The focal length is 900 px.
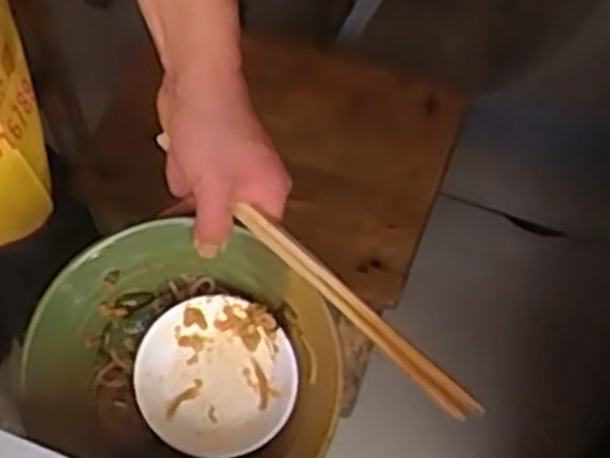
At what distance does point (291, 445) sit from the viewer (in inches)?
21.12

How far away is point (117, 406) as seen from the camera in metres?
0.56

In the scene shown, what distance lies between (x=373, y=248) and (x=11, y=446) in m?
0.39

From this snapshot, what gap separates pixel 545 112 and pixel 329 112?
32.4cm

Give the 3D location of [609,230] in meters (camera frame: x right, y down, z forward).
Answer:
(0.381, 0.002, 1.155)

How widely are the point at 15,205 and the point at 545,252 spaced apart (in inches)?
29.92

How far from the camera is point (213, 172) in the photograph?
0.53 meters

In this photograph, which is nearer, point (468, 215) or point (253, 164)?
point (253, 164)

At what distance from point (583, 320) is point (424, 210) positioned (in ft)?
1.47

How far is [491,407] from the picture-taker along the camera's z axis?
1.15 metres

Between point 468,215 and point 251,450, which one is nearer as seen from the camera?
point 251,450

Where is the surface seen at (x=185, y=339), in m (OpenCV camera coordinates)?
(-0.076, 0.070, 0.564)

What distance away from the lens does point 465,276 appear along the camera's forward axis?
124.3 centimetres

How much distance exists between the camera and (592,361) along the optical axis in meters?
1.12

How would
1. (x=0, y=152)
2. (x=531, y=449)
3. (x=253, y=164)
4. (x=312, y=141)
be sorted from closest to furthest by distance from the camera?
(x=253, y=164) < (x=0, y=152) < (x=312, y=141) < (x=531, y=449)

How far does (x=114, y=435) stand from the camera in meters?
0.56

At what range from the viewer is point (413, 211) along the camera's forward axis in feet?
2.62

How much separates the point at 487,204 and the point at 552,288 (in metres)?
0.16

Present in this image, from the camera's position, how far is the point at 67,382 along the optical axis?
560mm

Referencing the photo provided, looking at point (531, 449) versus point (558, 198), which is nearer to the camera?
point (531, 449)

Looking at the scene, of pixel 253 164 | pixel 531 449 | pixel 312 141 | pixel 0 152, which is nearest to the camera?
pixel 253 164

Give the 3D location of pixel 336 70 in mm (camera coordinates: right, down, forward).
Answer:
(30, -152, 874)

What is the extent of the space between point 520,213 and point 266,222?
2.542 feet
